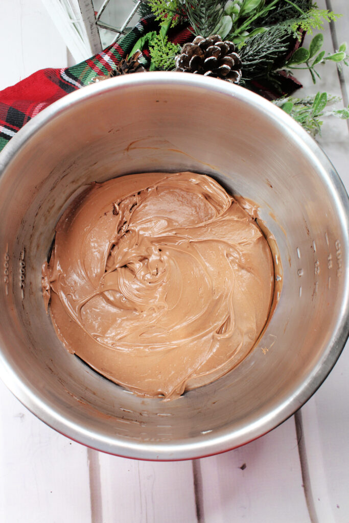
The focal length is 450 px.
What would the pine cone at (210, 58) measure tip to tip in cm? No need to be exact. Reply in plain English. Roughly 5cm at its longest.
From end to end, how long is the measurement marking on bowl at (6, 270) in cm? No need to be exact. Reply in plain English. I make the measurement marking on bowl at (6, 270) about 4cm.
Along its longest axis, how long is the engraved number on bowl at (22, 274) in cm? No need to be exact. Reply in plain English. About 4cm, I think.
Give me the depth of the measurement marking on bowl at (6, 270). In cm, please. No need to be exact. Reply in plain English. 34cm or so.
depth from camera for the pine cone at (210, 58)
In cm, please. No need to be exact. Reply in plain English. Somewhere near 35cm.
